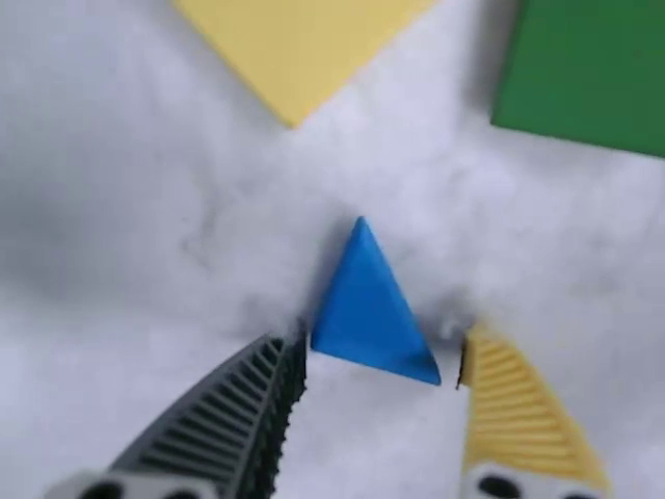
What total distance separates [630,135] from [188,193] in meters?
0.088

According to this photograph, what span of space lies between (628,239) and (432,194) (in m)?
0.047

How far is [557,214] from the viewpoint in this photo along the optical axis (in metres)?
0.107

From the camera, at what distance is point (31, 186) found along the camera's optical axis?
106mm

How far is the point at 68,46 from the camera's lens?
0.094 metres

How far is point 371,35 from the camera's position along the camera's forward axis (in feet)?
0.243

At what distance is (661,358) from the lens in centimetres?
12.3

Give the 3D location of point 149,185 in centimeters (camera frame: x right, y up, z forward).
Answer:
(-3.9, 1.3, 10.6)

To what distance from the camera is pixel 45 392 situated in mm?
138

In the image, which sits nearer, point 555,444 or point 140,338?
point 555,444

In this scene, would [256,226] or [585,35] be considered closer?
[585,35]

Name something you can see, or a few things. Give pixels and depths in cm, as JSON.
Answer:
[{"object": "small blue triangle", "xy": [366, 306], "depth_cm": 11.4}, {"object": "green square", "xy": [587, 73], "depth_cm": 8.1}]

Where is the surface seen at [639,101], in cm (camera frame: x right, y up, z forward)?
(5.3, 2.4, 7.9)

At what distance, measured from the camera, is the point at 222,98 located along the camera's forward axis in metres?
0.097

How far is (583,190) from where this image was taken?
0.343 ft

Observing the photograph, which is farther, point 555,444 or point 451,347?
point 451,347

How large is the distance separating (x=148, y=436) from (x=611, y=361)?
0.115 meters

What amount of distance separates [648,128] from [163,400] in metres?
0.135
